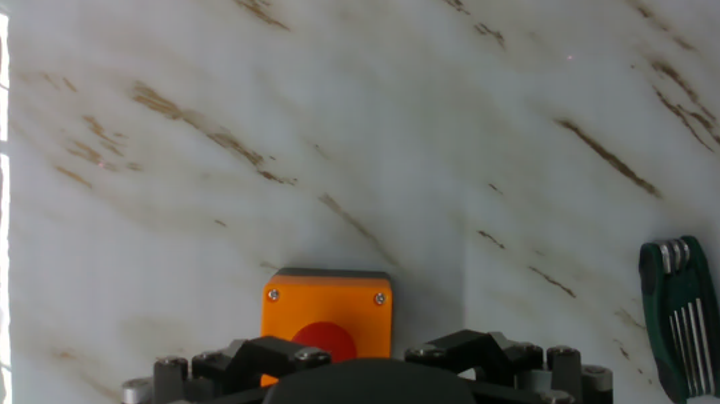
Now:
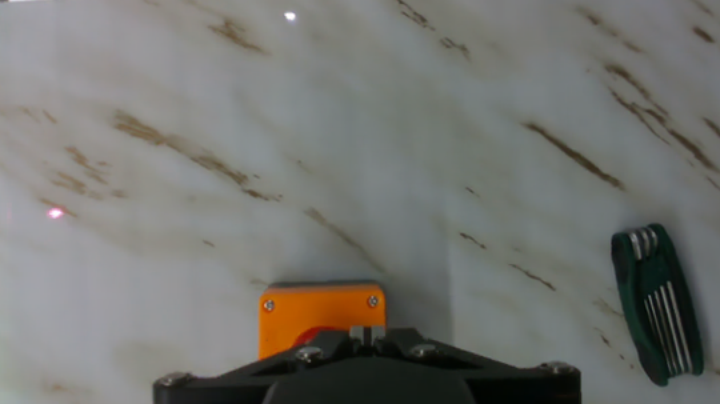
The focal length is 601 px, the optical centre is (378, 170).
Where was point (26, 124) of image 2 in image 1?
[45, 90]
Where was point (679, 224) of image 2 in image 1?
[714, 237]
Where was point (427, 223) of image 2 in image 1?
[445, 218]
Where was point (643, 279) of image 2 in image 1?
[670, 294]
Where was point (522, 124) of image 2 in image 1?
[555, 121]
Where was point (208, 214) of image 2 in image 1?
[222, 193]
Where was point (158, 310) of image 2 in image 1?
[167, 285]
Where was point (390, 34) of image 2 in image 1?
[420, 16]
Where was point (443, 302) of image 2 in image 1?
[456, 300]
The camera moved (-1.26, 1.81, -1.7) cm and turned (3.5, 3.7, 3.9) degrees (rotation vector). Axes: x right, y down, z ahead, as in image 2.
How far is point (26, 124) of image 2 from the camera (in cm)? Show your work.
In image 1: (45, 90)
Lens distortion: small
With the camera's turn undone = (45, 90) rotated by (-3.5, -3.7, -3.9) degrees = (-9, 150)
Shift in x = -9 - 26 = -35 px
Pixels from centre = -9 - 378 = -387 px
Depth = (focal length * move right - pixels from centre * move ahead) / shift = (601 * (-1.26) - (-387) * (-1.7)) / (-35) = (-757.26 - 657.9) / (-35) = -1415.16 / (-35) = 40.4 cm
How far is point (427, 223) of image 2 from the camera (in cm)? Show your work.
In image 1: (445, 218)
Lens distortion: small
With the camera's turn undone = (445, 218) rotated by (-3.5, -3.7, -3.9) degrees = (411, 251)
Shift in y = 251 - 223 = 28 px
Pixels from centre = 251 - 170 = 81 px
Depth = (focal length * move down - pixels from centre * move ahead) / shift = (601 * 1.81 - 81 * (-1.7)) / 28 = (1087.81 - (-137.7)) / 28 = 1225.51 / 28 = 43.8 cm
